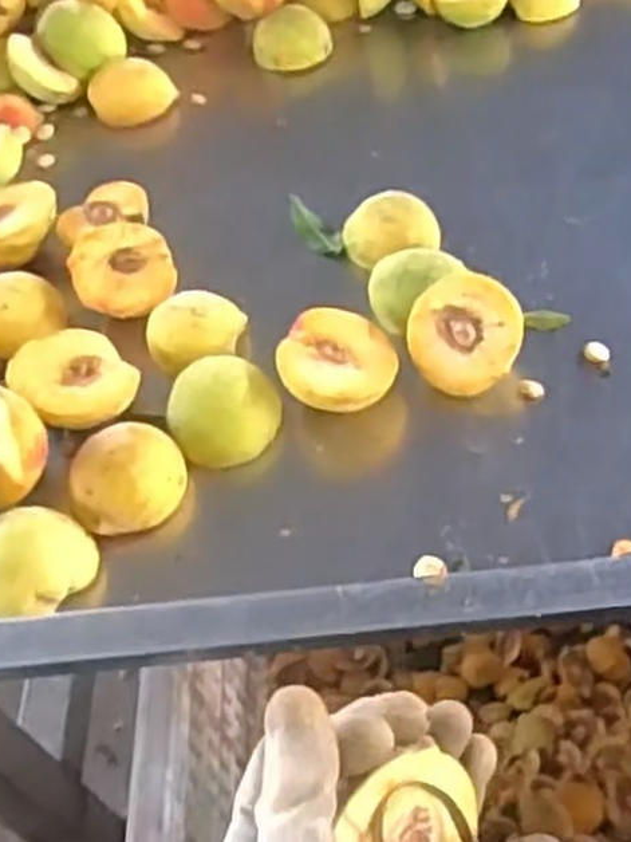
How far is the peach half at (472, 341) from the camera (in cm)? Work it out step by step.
Edge pixels: (465, 269), (465, 398)
Physical size ≈ 6.9 cm
Size in pixels = 398 - 269 = 129 px
Focal length ≈ 1010 px
Distance = focal length * physical size / size in pixels = 1010 * 6.9 / 129 = 54.0 cm
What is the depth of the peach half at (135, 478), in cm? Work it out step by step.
Edge pixels: (68, 478), (189, 478)
Physical size ≈ 6.0 cm
Size in pixels = 189 - 68 = 121 px
Distance = focal length * physical size / size in pixels = 1010 * 6.0 / 121 = 50.1 cm
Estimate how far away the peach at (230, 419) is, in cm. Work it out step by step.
Edge pixels: (165, 413), (282, 413)
Physical size ≈ 6.1 cm
Size in pixels = 282 - 165 = 117 px
Distance = focal length * physical size / size in pixels = 1010 * 6.1 / 117 = 52.7 cm
